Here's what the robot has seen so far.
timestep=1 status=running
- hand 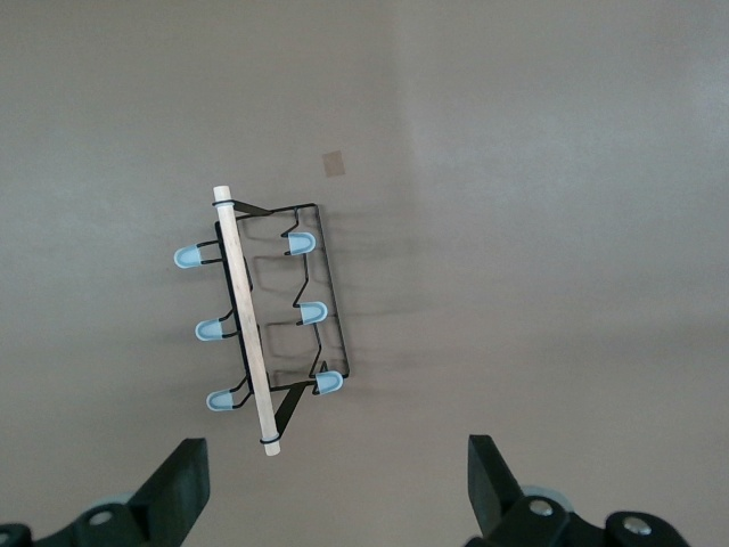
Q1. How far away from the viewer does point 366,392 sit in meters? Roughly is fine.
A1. 0.58

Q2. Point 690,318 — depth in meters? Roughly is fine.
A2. 0.57

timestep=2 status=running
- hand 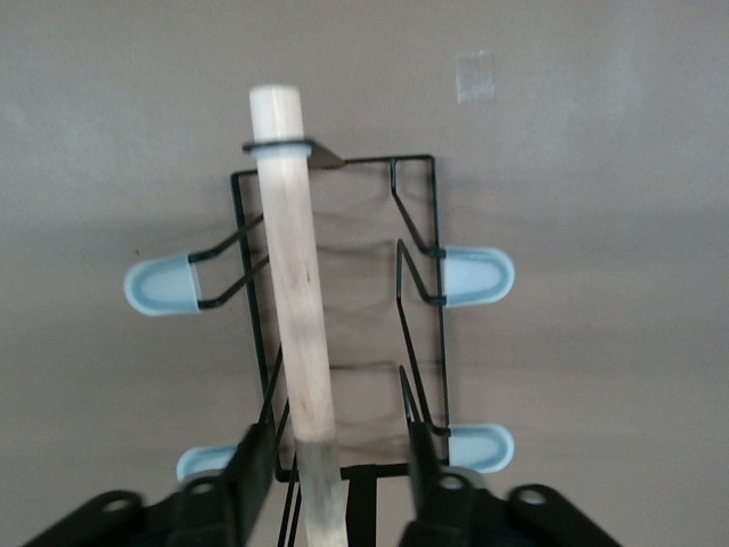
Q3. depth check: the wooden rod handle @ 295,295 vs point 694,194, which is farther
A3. point 694,194

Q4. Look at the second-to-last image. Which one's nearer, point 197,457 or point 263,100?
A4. point 197,457

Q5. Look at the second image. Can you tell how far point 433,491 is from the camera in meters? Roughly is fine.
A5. 0.11

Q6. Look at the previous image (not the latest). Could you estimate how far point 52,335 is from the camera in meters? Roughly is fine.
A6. 0.57

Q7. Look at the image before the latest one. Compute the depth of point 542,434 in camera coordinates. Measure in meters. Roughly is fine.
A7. 0.58

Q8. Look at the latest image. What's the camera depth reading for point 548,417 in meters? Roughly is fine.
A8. 0.32

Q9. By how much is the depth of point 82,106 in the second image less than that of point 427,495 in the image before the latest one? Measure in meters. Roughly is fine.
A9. 0.31

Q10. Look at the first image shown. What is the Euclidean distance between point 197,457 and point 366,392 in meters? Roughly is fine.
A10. 0.45

